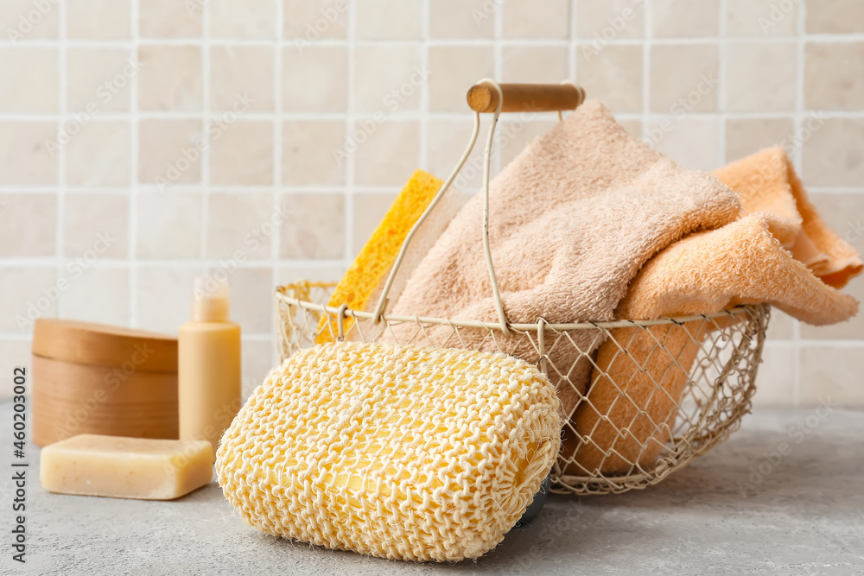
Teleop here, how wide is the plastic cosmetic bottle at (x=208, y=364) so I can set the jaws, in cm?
3.5 cm
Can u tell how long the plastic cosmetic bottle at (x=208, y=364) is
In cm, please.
10.1 cm
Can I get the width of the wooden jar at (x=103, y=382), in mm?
86 mm
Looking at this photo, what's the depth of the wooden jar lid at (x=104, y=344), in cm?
75.9 cm
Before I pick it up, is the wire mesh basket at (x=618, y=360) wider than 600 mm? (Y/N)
N
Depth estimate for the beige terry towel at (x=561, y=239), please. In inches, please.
26.2 in
